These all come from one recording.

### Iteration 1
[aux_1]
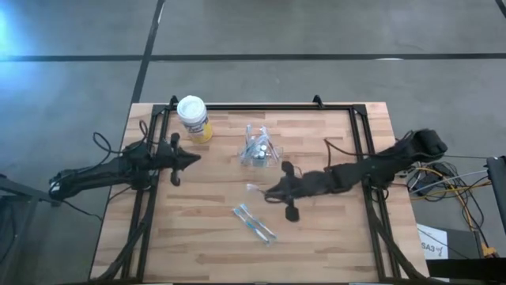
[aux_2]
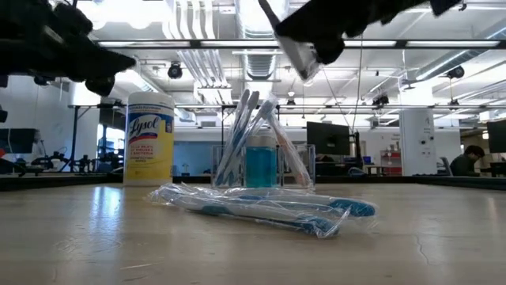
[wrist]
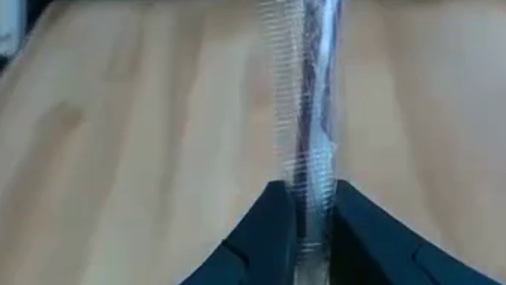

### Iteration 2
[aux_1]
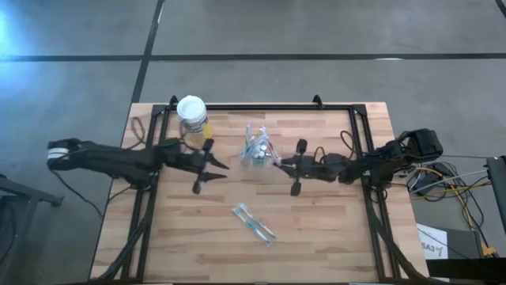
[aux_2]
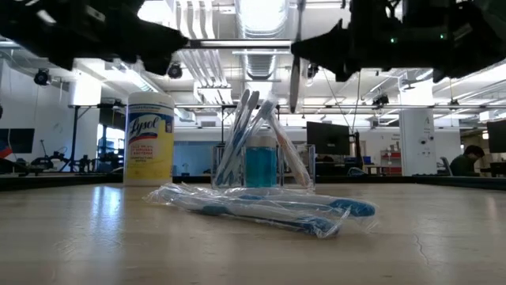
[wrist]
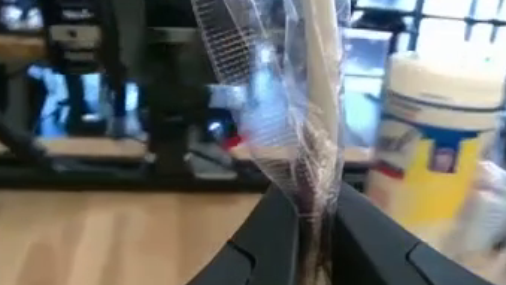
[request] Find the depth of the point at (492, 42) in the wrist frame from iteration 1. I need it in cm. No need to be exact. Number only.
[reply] 45
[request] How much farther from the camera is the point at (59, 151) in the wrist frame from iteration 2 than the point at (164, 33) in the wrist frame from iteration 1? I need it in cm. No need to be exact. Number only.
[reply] 16
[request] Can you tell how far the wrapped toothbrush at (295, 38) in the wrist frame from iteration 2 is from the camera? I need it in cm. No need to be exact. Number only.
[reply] 11
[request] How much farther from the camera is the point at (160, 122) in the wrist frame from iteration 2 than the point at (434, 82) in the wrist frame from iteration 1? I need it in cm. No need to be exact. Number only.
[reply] 16
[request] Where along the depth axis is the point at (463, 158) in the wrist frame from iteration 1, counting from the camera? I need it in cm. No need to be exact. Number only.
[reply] 36
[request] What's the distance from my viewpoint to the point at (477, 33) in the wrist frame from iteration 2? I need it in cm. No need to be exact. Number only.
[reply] 479
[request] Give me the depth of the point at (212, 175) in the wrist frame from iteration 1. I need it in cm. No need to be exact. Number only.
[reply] 36
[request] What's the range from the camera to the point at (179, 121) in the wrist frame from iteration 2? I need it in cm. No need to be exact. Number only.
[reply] 59
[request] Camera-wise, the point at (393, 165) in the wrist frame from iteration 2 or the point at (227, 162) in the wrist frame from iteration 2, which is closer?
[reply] point at (393, 165) in the wrist frame from iteration 2
